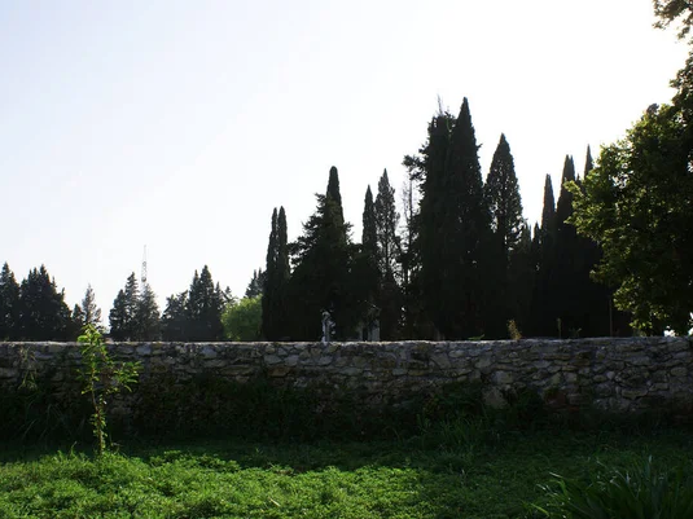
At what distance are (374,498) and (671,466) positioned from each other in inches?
106

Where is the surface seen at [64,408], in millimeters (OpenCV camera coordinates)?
(-3640, 1920, 7457)

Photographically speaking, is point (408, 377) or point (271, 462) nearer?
point (271, 462)

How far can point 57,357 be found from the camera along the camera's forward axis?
7777 millimetres

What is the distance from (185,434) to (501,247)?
2568 cm

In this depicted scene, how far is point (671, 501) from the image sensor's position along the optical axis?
354cm

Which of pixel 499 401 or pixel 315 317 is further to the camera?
pixel 315 317

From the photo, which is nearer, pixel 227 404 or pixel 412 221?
pixel 227 404

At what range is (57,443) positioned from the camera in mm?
6899

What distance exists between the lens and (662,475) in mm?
4245

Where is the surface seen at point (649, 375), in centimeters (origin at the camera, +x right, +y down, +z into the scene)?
(391, 150, 747)

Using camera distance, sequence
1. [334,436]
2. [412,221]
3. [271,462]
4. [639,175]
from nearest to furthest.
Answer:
[271,462]
[334,436]
[639,175]
[412,221]

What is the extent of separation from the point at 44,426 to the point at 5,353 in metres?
1.34

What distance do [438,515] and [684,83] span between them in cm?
1340

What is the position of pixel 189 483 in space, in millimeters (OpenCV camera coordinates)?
(-1409, 2015, 5202)

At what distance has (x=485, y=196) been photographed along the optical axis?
3151 cm

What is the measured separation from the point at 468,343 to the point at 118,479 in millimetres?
4617

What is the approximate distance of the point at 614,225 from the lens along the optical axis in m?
14.8

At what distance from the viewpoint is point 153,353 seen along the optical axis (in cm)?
785

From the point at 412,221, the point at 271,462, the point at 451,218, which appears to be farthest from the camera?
the point at 412,221

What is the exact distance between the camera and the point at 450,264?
2940 centimetres

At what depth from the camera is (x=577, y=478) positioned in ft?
15.4

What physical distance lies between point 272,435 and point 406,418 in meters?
1.71
